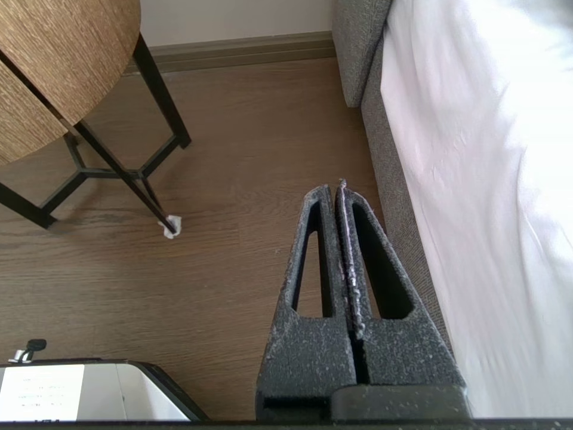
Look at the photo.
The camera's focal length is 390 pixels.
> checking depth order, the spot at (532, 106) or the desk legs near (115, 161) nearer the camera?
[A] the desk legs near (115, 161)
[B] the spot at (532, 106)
B
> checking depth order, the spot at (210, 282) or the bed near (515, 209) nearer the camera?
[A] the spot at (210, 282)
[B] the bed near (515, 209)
B
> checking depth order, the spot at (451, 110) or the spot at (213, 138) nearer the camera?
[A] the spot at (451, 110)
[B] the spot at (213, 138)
A
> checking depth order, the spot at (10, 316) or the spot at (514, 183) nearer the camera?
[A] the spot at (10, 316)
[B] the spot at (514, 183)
B
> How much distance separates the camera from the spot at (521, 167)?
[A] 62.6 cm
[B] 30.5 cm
B
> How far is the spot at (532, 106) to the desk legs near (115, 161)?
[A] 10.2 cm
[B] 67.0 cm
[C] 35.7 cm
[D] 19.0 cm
B
